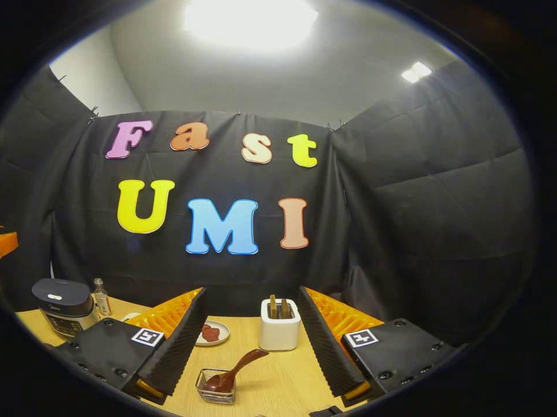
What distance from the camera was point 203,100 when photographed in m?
2.181

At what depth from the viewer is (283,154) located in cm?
116.9

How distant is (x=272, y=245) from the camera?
991mm

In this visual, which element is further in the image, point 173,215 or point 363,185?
point 363,185

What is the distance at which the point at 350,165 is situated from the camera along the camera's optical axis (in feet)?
3.595

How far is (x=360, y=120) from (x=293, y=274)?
117.6cm

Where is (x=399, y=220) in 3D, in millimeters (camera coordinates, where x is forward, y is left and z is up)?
(719, -566, -61)

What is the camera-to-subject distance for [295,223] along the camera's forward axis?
1.053 meters

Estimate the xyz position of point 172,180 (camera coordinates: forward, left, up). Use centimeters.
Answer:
(88.7, 58.2, 18.2)

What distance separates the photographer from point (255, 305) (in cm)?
88.4

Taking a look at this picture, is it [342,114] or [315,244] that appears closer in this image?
[315,244]

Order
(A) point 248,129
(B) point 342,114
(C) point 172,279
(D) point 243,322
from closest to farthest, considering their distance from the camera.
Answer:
(D) point 243,322 → (C) point 172,279 → (A) point 248,129 → (B) point 342,114

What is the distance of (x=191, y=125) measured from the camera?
0.999 metres

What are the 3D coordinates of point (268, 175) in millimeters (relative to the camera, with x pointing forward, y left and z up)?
(1093, 55, 223)

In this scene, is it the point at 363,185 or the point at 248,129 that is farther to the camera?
the point at 248,129

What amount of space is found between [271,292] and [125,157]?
4.177 ft

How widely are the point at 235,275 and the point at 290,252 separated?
1.113ft

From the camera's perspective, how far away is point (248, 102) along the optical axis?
230.8 cm

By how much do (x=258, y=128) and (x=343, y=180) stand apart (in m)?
0.701

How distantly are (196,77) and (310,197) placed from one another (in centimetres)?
235.0

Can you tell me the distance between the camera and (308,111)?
246.9cm

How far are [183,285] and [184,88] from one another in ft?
9.171

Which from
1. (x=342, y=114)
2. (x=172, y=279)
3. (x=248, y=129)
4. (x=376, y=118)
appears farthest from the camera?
(x=342, y=114)
